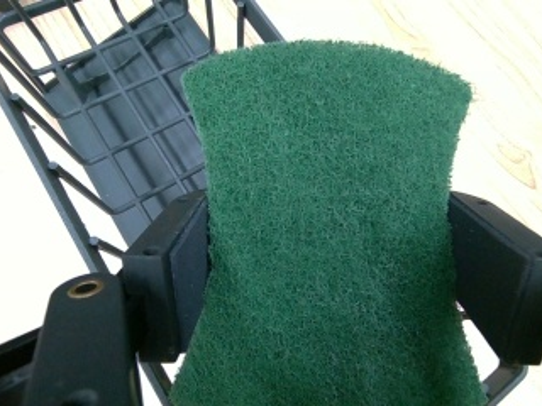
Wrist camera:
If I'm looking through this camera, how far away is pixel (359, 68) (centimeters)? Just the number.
8.0
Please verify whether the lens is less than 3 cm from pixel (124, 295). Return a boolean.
False
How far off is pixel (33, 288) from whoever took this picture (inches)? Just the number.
7.8
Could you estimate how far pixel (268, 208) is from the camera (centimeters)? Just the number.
7.9
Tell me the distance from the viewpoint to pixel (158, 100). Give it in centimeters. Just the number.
21.1
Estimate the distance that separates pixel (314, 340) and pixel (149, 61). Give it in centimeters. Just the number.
17.0
